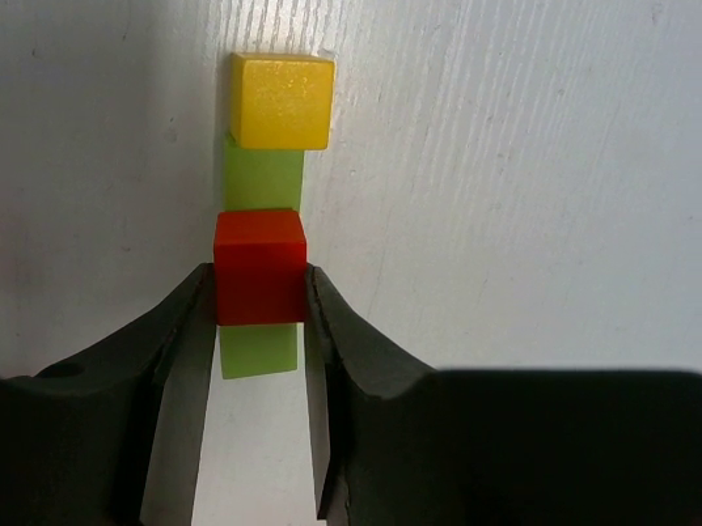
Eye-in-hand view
A graduated filter darkens the photo progressively toward its top edge. Which of the red cube at pixel (261, 244) or the yellow cube at pixel (280, 107) gets darkened more? -> the yellow cube
Reading the image line by line, starting at the top like a page of text, which of the yellow cube at pixel (280, 107) or the red cube at pixel (261, 244) comes later? -> the red cube
